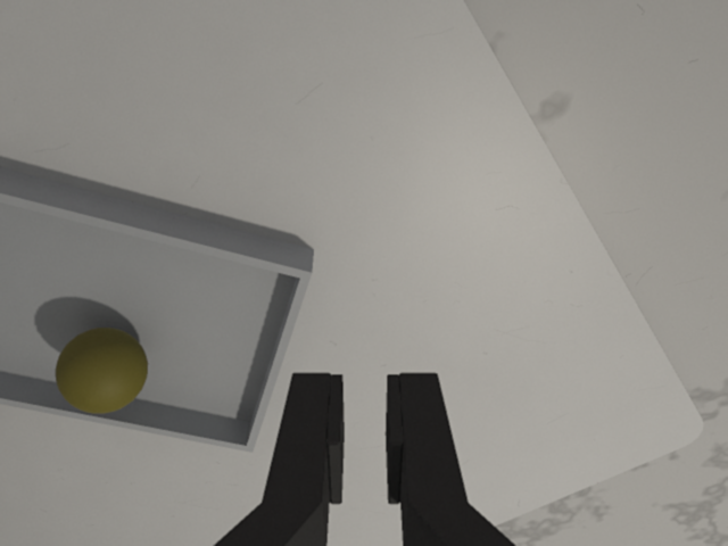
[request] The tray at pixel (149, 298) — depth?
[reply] ~0.281m
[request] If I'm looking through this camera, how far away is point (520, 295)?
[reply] ~0.289m
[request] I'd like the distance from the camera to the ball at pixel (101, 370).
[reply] ~0.260m
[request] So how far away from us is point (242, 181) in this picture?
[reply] ~0.253m
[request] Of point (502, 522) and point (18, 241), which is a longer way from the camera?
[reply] point (502, 522)
